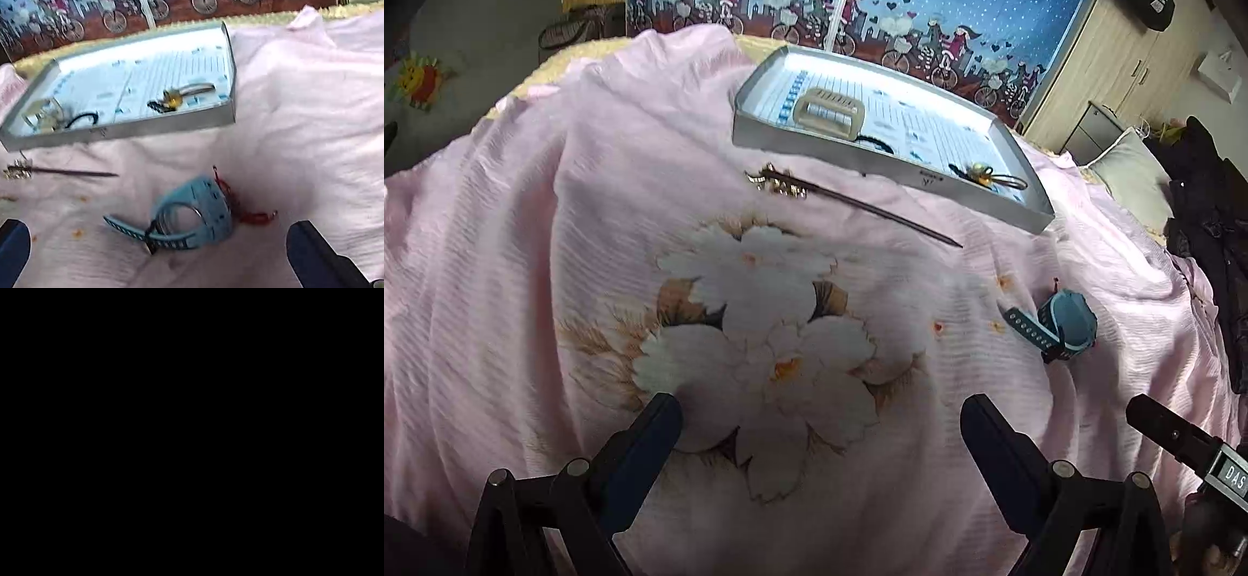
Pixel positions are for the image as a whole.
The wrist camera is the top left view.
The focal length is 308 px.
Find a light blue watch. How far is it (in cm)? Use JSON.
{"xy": [198, 211], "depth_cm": 23.4}
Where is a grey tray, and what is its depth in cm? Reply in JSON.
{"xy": [122, 133], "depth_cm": 37.3}
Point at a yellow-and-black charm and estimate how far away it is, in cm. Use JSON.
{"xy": [170, 100], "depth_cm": 39.4}
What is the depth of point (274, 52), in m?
0.398
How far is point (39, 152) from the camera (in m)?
0.410
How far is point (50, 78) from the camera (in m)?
0.577
